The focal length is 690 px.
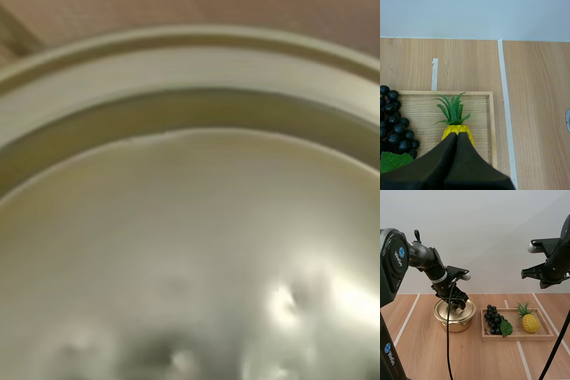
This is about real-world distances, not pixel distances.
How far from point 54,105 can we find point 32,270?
0.032 metres

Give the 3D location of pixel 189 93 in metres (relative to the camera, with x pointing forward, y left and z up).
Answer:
(0.139, 0.000, 0.019)

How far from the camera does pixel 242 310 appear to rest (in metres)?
0.130

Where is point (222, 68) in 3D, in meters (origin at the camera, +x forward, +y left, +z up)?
(0.139, -0.007, 0.024)

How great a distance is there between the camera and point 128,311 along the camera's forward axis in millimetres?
132

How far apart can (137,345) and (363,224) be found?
0.050m

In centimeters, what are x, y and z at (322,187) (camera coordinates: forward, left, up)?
(13.8, -2.7, 0.1)

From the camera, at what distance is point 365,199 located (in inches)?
5.41

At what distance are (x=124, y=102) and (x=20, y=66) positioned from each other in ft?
0.066

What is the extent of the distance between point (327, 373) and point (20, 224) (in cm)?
6.6

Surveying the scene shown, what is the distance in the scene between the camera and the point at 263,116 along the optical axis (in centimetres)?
14.1

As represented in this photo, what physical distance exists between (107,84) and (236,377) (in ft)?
0.201

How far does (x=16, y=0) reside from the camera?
0.225m

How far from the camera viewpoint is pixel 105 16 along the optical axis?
0.730ft

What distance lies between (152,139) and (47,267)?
0.032 meters

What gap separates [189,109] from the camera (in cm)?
14.1

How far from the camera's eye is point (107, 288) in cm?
13.4

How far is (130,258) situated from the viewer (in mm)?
136
